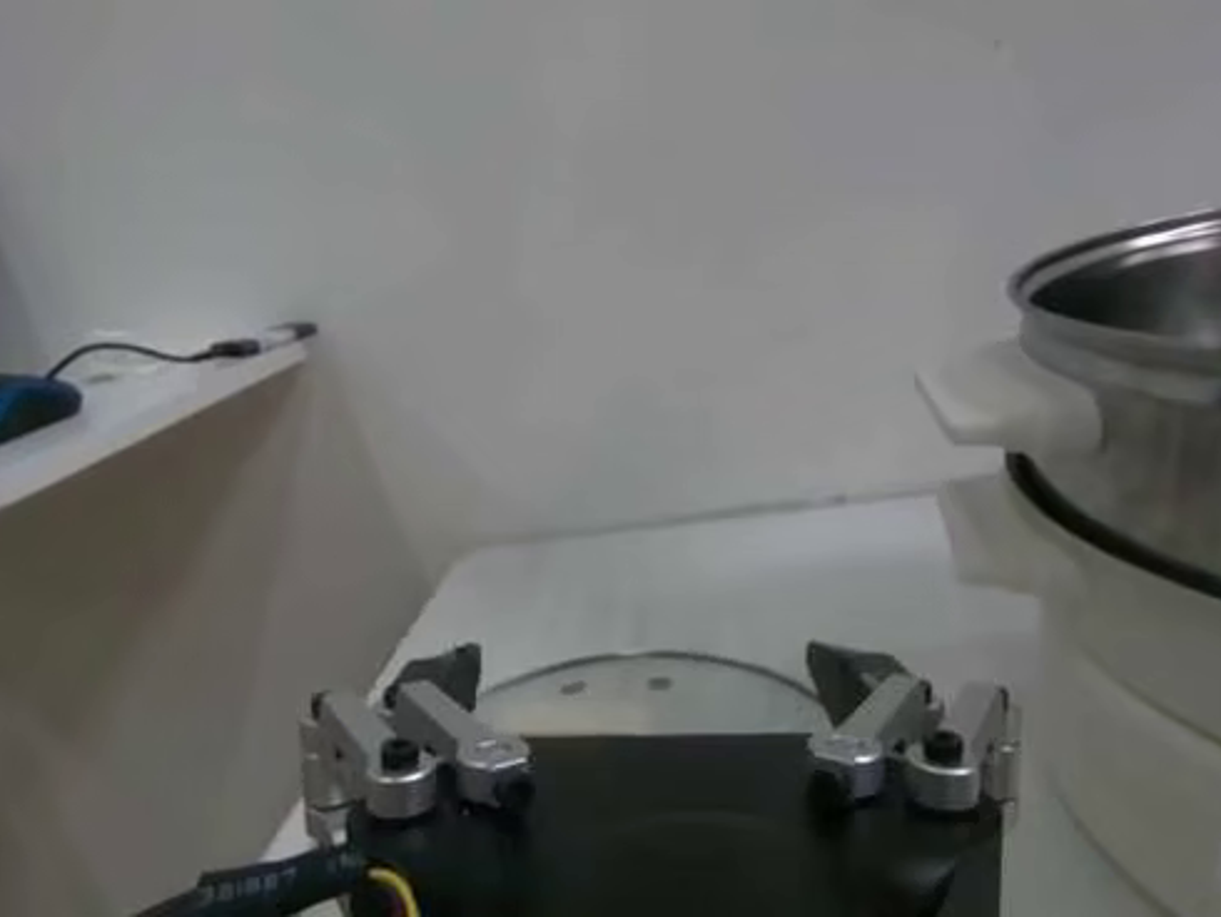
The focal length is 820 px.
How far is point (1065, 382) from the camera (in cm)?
27.0
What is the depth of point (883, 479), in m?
0.668
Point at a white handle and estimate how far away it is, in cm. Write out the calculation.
Pixel: (1002, 402)
Edges: (925, 397), (1092, 397)
Size in pixels = 1092 - 925 = 167 px
Physical size ≈ 5.6 cm
Depth = focal length * physical size / size in pixels = 820 * 5.6 / 167 = 27.5 cm
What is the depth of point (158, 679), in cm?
87.2
